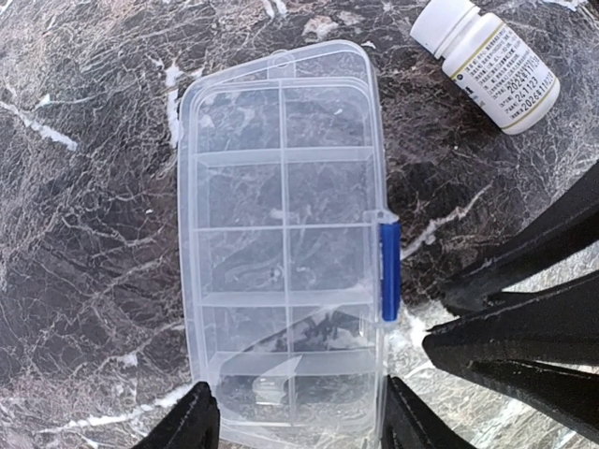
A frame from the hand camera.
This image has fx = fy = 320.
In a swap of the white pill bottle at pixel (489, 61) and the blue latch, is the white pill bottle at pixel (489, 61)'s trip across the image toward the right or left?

left

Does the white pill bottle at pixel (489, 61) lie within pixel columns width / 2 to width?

yes

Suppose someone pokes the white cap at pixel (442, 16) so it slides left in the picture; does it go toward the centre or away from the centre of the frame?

toward the centre

